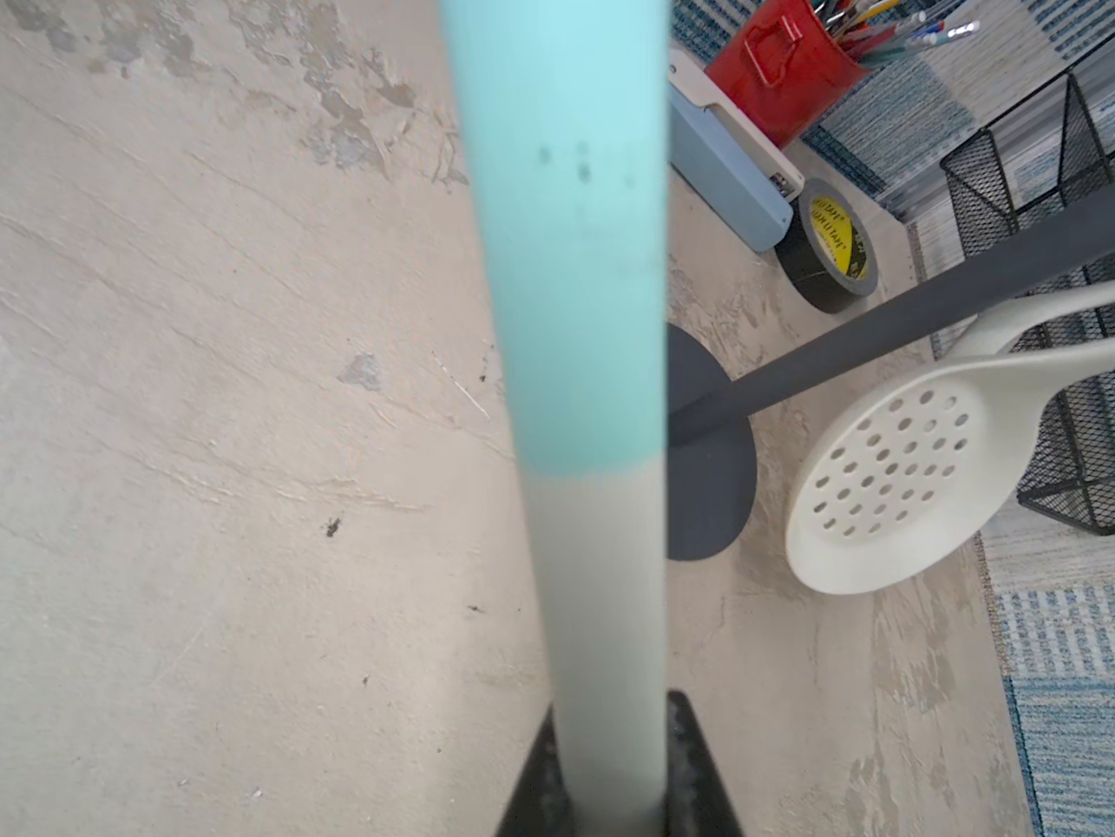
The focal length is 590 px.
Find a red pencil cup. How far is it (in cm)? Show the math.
Pixel: (779, 70)
Endpoints: (750, 18), (830, 106)
Apparent span = √((830 − 750)² + (106 − 18)²) = 119 px
Physical span ≈ 8.4 cm
Depth = focal length × physical span / apparent span = 590 × 8.4 / 119 = 41.6 cm
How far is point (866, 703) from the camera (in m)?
0.379
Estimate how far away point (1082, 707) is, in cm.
46.9
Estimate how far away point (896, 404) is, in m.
0.209
